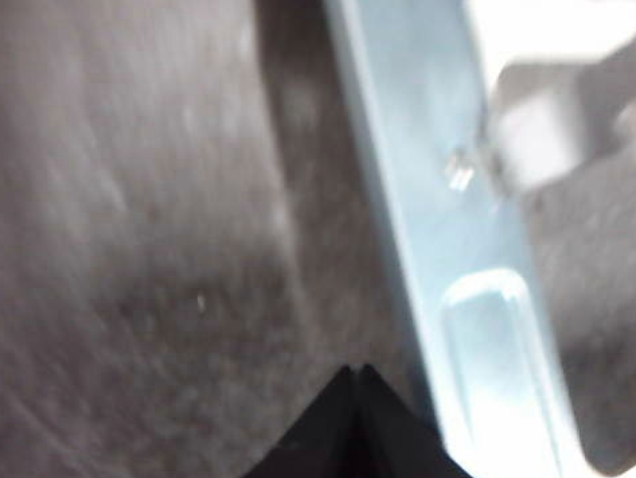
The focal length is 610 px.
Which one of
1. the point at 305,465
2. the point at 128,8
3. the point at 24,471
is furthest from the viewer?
the point at 128,8

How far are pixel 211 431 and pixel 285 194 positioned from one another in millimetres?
53

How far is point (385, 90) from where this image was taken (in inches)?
4.77

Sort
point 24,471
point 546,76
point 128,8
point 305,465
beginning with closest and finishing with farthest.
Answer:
point 305,465 < point 24,471 < point 128,8 < point 546,76

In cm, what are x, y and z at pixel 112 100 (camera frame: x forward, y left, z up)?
(12.3, 4.0, 2.7)

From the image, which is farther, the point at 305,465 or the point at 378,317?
the point at 378,317

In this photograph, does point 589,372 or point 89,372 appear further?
point 589,372

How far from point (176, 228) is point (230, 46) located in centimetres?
4.3

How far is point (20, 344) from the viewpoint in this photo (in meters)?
0.110

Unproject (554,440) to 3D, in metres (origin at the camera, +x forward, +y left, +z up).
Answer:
(0.119, -0.047, -0.040)

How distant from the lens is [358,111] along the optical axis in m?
0.122

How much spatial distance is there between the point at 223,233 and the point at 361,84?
1.66 inches

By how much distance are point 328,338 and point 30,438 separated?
6.1 centimetres

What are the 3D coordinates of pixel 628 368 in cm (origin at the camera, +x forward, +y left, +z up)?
(18.7, -9.7, -4.1)

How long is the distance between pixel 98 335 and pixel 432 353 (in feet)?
0.202

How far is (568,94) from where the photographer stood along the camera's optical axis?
167 mm

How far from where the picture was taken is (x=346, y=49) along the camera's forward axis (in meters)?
0.122

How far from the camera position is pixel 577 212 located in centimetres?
18.6

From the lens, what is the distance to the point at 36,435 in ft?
0.357

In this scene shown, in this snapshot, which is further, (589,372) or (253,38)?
(589,372)

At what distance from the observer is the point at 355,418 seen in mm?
103

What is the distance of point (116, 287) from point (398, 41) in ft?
0.244

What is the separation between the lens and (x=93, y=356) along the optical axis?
11.5cm
